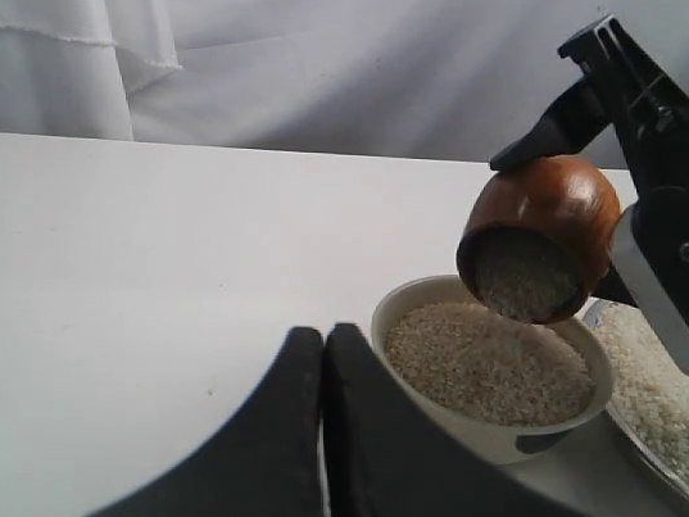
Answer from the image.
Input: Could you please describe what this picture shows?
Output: A black robotic gripper holds a shiny brown cup tilted over a pale bowl of grains on a white surface, with another container of pale grains beside it.
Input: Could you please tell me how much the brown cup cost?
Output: Sorry, the photo can't show its price.
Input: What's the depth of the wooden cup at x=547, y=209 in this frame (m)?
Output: approximately 0.286 meters
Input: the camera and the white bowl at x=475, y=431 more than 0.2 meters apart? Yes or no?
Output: yes
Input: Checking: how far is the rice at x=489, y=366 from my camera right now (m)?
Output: approximately 0.377 meters
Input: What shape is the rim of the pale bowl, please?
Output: It is round.
